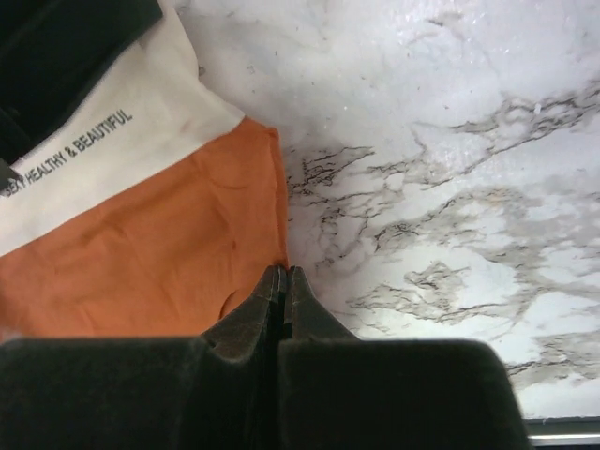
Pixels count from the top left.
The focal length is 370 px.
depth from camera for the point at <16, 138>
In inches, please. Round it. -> 4 in.
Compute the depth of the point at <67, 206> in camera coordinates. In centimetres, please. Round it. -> 24 cm.
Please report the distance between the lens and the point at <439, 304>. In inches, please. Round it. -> 9 in.
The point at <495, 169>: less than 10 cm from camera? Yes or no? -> No.
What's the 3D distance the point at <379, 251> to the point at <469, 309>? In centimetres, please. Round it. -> 7 cm.
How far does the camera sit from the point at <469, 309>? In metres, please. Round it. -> 0.22 m.
